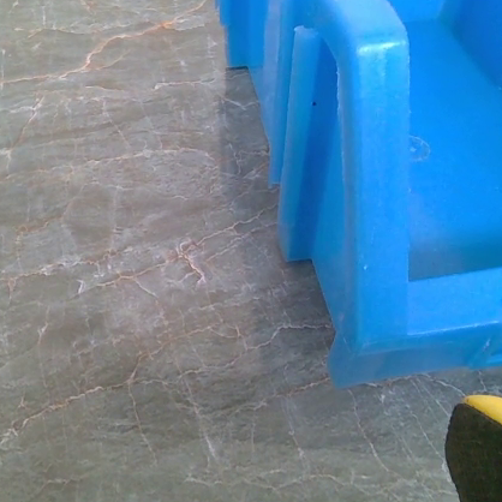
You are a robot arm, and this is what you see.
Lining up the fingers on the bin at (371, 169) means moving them 3.1 centimetres right and 4.3 centimetres up.
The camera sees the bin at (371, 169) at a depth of 9.8 centimetres.
